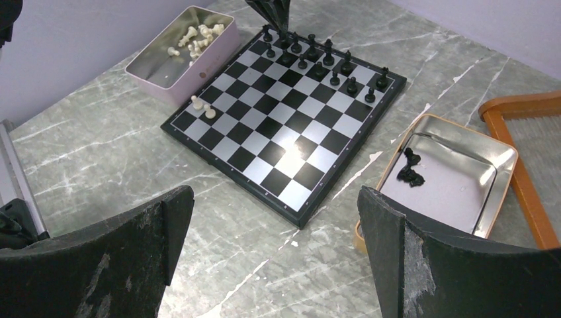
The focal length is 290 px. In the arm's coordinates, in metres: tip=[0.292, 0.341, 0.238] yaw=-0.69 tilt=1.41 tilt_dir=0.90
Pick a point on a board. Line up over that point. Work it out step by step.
Board: pixel (281, 139)
Spot straight below the gripper: (305, 269)
Gap right in the image ≈ -0.027 m
Gap up in the image ≈ 0.175 m
Image right, in the arm's axes = (cos(yaw), sin(yaw)) = (cos(-0.69), sin(-0.69)) = (0.771, -0.637)
Image up, in the arm's axes = (-sin(yaw), cos(yaw)) = (0.637, 0.771)
Move = gap right × image right + gap up × image up = -0.027 × (0.771, -0.637) + 0.175 × (0.637, 0.771) = (0.091, 0.152) m
Target = tip + move = (0.292, 0.341) + (0.091, 0.152) = (0.383, 0.493) m
Distance to move = √(0.091² + 0.152²) = 0.177 m
Lined up before moving (within 0.02 m)? 0.177 ≥ 0.02, so no
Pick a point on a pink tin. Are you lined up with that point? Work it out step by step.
Pink tin: pixel (178, 84)
Spot straight below the gripper: (305, 269)
Gap right in the image ≈ -0.192 m
Gap up in the image ≈ 0.278 m
Image right, in the arm's axes = (cos(yaw), sin(yaw)) = (cos(-0.69), sin(-0.69)) = (0.771, -0.637)
Image up, in the arm's axes = (-sin(yaw), cos(yaw)) = (0.637, 0.771)
Move = gap right × image right + gap up × image up = -0.192 × (0.771, -0.637) + 0.278 × (0.637, 0.771) = (0.029, 0.337) m
Target = tip + move = (0.292, 0.341) + (0.029, 0.337) = (0.321, 0.678) m
Distance to move = √(0.029² + 0.337²) = 0.338 m
Lined up (within 0.02 m)? 0.338 ≥ 0.02, so no
